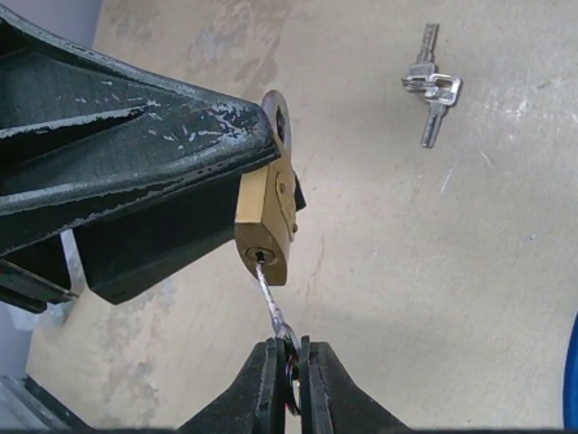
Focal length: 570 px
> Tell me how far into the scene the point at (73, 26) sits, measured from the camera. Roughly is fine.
roughly 64 cm
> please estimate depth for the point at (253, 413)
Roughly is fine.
roughly 9 cm
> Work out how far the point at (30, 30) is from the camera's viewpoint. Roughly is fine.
roughly 16 cm
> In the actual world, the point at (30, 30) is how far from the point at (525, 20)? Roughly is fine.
roughly 24 cm
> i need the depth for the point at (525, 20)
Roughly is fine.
roughly 30 cm
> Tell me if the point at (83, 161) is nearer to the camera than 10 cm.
no
